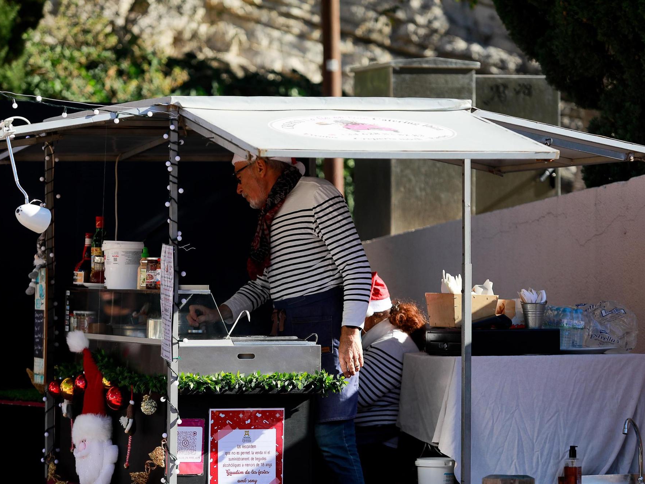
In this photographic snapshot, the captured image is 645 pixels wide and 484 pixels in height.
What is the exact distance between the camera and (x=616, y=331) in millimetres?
8410

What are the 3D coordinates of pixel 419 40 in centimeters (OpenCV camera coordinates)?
(156, -324, 2893)

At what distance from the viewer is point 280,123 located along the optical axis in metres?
7.10

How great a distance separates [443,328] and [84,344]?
167 centimetres

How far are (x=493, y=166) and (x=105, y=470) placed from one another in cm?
311

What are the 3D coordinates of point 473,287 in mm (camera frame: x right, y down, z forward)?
(828, 251, 9869)

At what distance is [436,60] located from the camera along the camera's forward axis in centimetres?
1669

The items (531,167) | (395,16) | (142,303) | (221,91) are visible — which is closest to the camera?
(142,303)

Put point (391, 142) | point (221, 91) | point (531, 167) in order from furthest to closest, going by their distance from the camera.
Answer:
point (221, 91), point (531, 167), point (391, 142)

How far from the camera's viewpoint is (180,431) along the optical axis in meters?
7.29

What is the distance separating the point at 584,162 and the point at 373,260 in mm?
6539

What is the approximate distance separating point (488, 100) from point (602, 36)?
19.1 ft

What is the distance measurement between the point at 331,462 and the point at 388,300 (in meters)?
1.59

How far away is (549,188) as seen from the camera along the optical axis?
1672 cm

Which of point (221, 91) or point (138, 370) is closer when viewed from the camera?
point (138, 370)

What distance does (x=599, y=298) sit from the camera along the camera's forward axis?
994 cm

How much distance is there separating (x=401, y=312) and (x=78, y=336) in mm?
1762

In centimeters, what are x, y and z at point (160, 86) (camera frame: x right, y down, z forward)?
(-211, -202, 2337)

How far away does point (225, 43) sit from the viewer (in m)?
26.9

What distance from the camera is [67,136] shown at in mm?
8794

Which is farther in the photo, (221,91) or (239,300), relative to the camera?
(221,91)

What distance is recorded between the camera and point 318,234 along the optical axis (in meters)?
7.91

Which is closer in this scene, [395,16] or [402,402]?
[402,402]
